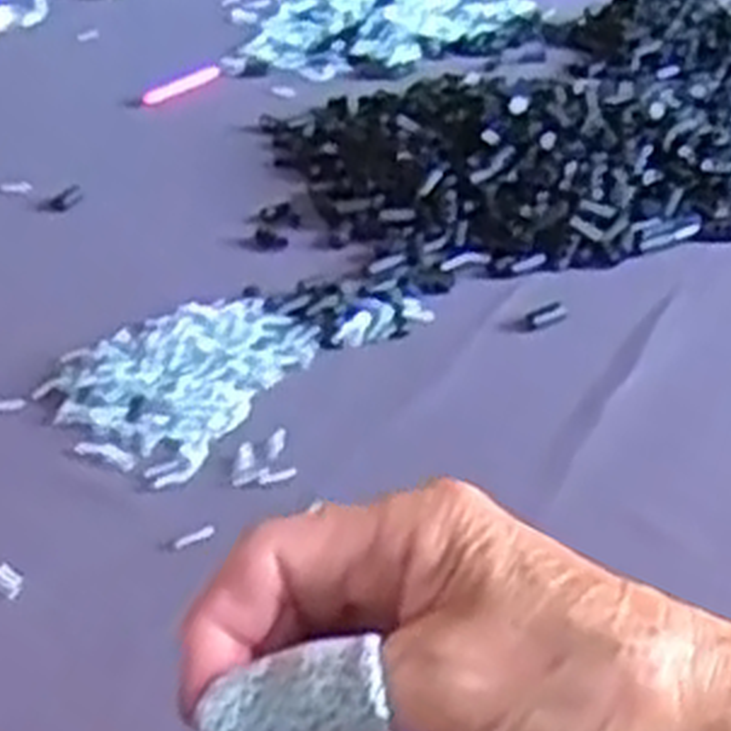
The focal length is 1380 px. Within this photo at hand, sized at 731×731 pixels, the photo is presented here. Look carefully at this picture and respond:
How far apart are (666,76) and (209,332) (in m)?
0.397

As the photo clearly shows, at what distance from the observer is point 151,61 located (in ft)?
3.183

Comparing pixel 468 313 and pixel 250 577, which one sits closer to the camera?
pixel 250 577

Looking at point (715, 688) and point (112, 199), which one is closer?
point (715, 688)

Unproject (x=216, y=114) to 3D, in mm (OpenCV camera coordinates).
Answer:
(-94, -159, 888)

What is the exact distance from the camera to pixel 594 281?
0.668 meters

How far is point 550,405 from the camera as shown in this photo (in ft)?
1.923

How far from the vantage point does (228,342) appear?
632 millimetres

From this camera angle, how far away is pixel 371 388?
0.602 meters

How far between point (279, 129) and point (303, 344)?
0.263 meters

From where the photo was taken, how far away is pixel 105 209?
0.777 m

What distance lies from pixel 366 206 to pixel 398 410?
7.03 inches

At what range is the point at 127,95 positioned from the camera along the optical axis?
3.007 ft

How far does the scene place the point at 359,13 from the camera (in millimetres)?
1006

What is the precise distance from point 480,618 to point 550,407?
0.898ft

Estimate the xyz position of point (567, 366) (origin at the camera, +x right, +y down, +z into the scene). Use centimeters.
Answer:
(9.0, 0.1, 61.2)

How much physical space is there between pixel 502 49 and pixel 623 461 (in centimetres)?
47.4

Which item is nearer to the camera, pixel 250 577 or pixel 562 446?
pixel 250 577

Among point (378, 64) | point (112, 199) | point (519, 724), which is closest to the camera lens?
point (519, 724)

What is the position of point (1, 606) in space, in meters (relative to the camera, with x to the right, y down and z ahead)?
(-0.128, 0.085, 0.513)

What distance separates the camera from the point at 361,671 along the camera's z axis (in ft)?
1.042

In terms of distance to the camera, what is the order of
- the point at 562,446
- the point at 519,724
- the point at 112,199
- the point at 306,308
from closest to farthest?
the point at 519,724, the point at 562,446, the point at 306,308, the point at 112,199

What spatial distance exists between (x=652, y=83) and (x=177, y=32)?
0.370 meters
